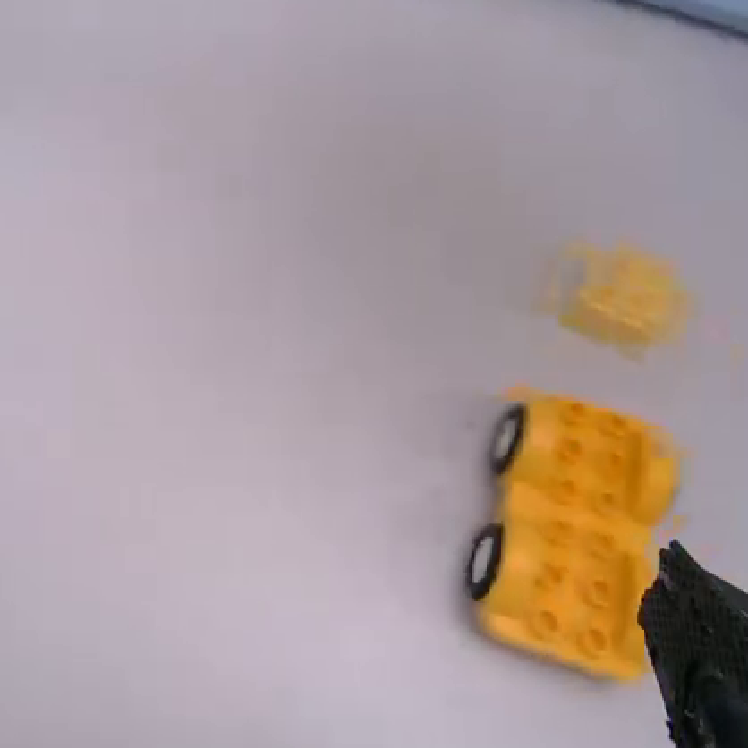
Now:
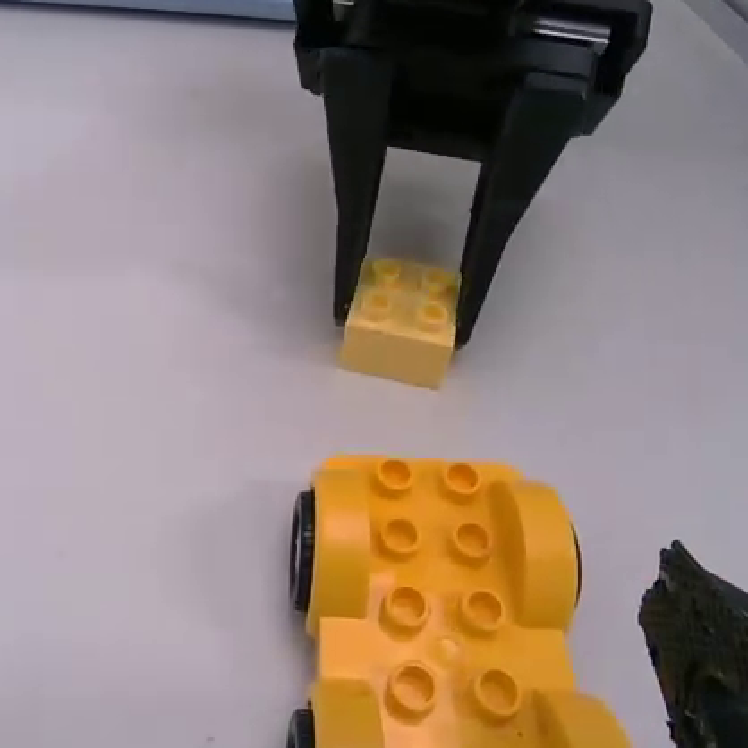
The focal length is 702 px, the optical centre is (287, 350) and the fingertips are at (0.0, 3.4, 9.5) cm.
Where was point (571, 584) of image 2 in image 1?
[666, 503]
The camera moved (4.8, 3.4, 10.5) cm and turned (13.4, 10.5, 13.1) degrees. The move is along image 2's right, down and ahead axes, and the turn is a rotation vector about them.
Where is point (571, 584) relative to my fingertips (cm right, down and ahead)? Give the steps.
In image 1: (666, 503)
Lens distortion: too large to triangulate
Depth by eye ≈ 14.5 cm
Right of the camera = (x - centre x) · depth / focal length = (571 - 287) · 14.5 / 702 = 5.9 cm
Down from the camera = (y - centre y) · depth / focal length = (584 - 350) · 14.5 / 702 = 4.8 cm
From the fingertips = (right, down, depth) - fingertips = (5.9, 4.8, 14.5) - (0.0, 3.4, 9.5) = (5.9, 1.4, 5.0) cm
Between the fingers? no
